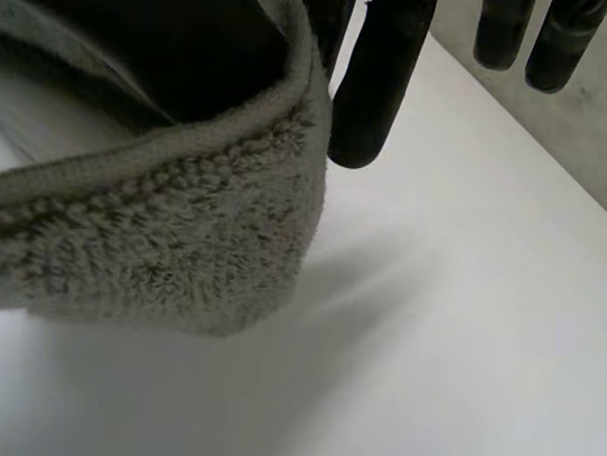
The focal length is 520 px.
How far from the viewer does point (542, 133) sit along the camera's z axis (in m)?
0.625

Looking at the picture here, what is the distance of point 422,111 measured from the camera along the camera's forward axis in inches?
19.79

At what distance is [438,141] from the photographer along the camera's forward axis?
477mm

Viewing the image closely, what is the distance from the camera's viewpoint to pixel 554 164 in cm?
59.9

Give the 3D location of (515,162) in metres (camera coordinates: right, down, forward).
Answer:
(0.231, -0.072, 0.540)

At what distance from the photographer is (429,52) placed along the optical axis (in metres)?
0.630

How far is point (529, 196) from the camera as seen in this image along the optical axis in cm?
49.4

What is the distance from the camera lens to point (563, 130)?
1.998ft

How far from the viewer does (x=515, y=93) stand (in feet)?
2.084

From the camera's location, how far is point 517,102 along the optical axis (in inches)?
25.01
